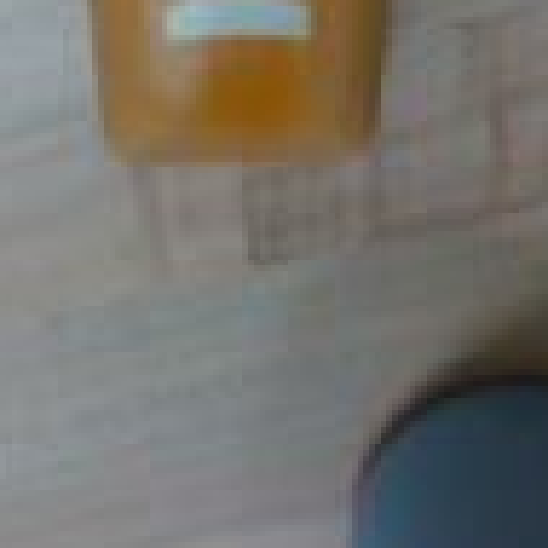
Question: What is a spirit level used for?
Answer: A spirit level is used to check whether a surface is perfectly horizontal or vertical.

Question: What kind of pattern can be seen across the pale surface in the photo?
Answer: Wood grain

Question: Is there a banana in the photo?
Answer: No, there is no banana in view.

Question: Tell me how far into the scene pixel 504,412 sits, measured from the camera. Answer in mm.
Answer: 158

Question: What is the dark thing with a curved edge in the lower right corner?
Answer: It is a smooth, dark blue-grey rounded object, but too little of it shows to say exactly what it is.

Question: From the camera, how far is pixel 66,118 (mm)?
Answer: 124

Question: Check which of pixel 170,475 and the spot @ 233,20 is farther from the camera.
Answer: pixel 170,475

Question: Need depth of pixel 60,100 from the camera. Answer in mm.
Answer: 122

